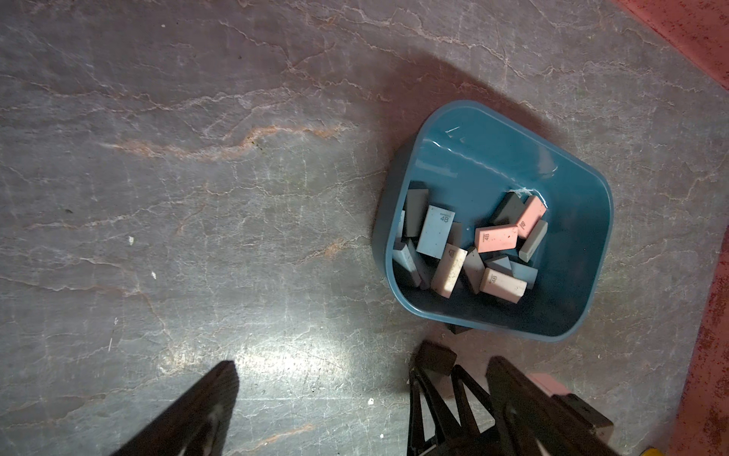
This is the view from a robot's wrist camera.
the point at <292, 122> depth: 9 in
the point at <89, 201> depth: 7 in
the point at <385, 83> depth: 10 in
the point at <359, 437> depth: 11 in
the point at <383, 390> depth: 11 in
